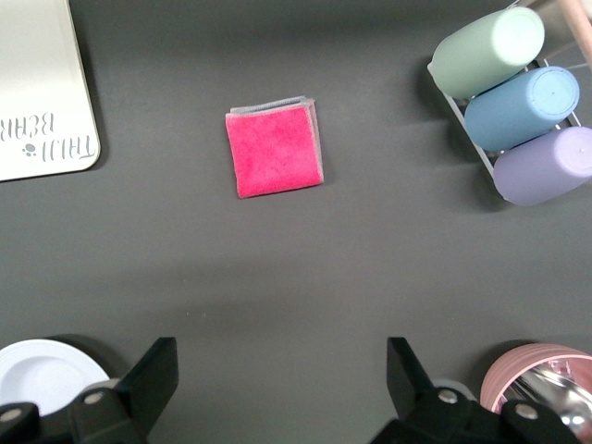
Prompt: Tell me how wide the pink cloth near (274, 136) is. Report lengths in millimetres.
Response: 119 millimetres

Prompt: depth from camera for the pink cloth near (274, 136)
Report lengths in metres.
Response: 0.490 metres

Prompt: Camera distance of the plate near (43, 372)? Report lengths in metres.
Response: 0.562 metres

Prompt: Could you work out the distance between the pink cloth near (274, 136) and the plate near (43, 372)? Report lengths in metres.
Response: 0.519 metres

